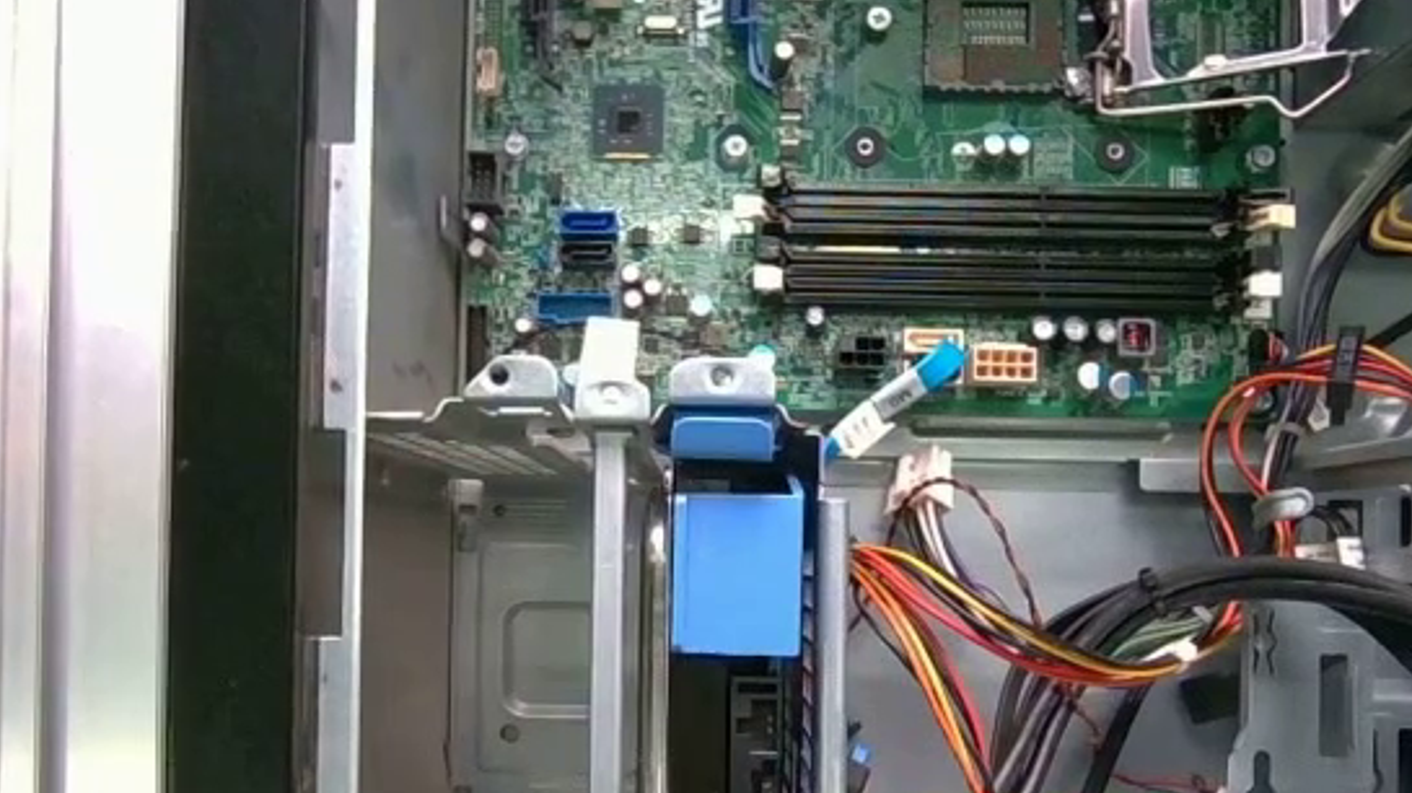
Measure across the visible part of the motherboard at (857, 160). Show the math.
Actual size ≈ 24.2 cm
Opposite edges: (467, 160), (1278, 160)
Size in pixels = 1278 - 467 = 811 px
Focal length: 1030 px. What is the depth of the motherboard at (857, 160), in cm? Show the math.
Depth = focal length * actual size / size in pixels = 1030 * 24.2 / 811 = 30.7 cm
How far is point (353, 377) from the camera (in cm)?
15.8
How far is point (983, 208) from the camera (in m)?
0.303
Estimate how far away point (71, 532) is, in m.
0.331
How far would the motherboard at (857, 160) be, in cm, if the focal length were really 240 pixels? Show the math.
Depth = focal length * actual size / size in pixels = 240 * 24.2 / 811 = 7.2 cm
